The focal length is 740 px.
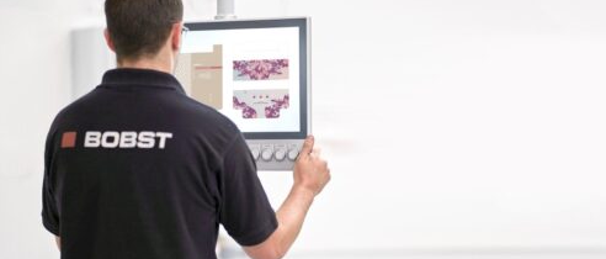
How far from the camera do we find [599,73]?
286 cm

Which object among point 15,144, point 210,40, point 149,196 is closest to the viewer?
point 149,196

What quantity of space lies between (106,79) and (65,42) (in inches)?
62.3

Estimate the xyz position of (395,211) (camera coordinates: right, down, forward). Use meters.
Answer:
(0.35, 0.31, 2.77)

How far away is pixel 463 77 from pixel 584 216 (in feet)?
2.37

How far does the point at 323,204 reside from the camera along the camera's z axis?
8.92ft

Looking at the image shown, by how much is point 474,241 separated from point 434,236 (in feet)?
0.52

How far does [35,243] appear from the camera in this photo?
265cm

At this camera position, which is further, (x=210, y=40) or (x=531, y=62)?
(x=531, y=62)

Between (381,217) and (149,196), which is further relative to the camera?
(381,217)

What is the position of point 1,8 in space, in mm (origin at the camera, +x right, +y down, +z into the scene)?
(-1079, -435, 2594)

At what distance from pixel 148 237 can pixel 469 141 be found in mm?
1897

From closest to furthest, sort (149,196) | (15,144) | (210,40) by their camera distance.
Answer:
1. (149,196)
2. (210,40)
3. (15,144)

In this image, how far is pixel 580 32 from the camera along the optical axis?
2831mm

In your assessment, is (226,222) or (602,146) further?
(602,146)

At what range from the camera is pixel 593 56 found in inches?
112

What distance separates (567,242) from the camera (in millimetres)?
2874

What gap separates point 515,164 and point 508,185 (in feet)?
0.28

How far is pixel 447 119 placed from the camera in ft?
9.06

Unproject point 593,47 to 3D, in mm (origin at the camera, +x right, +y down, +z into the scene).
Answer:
(1103, -312, 2843)

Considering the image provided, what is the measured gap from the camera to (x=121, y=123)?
1102 millimetres

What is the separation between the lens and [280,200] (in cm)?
272

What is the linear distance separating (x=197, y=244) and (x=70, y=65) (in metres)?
1.69
